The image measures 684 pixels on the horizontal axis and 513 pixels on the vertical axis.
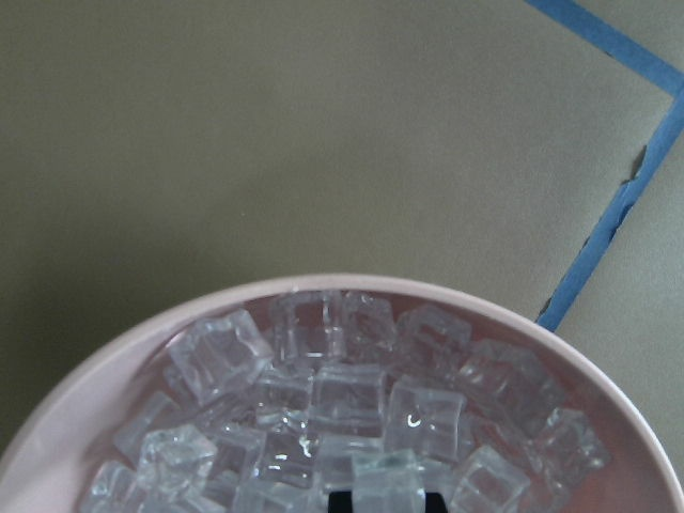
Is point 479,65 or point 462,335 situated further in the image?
point 479,65

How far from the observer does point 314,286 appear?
120 millimetres

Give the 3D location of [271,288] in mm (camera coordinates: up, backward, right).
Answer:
(-8, -120, -17)

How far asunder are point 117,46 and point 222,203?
0.077 metres

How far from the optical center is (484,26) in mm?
206

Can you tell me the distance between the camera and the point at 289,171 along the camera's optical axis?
21.3cm

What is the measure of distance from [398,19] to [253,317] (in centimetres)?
13.5

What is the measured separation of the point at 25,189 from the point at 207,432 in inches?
5.22

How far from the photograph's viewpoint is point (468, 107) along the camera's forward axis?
211 mm

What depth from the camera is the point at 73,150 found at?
0.688 feet

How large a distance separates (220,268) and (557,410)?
0.144 m

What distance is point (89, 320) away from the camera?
0.723 feet

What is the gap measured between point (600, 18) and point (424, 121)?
3.31 inches

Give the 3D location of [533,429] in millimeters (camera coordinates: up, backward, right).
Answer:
(-58, -164, 63)

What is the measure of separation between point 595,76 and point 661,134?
39 millimetres

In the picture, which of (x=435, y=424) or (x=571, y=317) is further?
(x=571, y=317)

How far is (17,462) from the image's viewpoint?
0.413 ft

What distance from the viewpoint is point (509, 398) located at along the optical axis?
164 mm

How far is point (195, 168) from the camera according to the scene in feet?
0.695

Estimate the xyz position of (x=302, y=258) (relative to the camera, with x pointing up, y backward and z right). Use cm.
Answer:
(-0.1, -21.8, -1.8)

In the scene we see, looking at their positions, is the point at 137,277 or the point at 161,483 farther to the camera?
the point at 137,277
